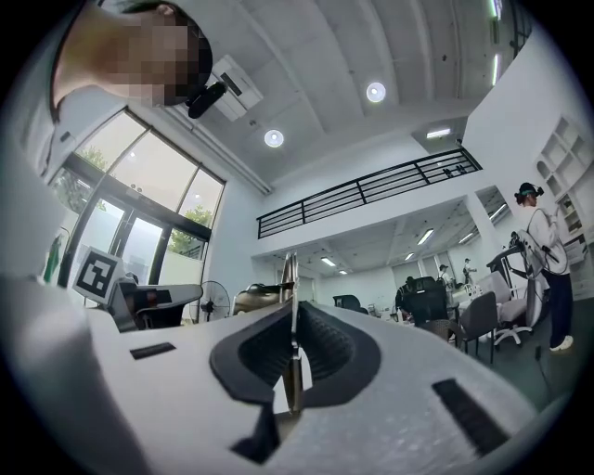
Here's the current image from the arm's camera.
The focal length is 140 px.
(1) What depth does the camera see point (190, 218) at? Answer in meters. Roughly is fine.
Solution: 2.79 meters.
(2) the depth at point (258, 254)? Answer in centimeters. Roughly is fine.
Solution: 371 centimeters.
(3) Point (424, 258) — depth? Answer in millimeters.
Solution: 5269 millimeters.
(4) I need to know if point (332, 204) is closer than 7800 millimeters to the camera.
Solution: Yes.
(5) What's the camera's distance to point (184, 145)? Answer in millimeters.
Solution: 2703 millimeters.
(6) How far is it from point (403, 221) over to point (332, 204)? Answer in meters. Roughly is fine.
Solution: 1.68 meters.
